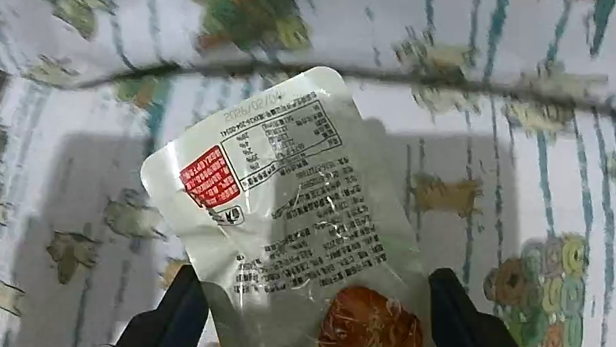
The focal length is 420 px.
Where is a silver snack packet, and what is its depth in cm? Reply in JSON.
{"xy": [288, 230], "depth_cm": 11.1}
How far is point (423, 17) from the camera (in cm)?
17.9
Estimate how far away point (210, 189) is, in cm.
12.1
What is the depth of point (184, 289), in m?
0.10
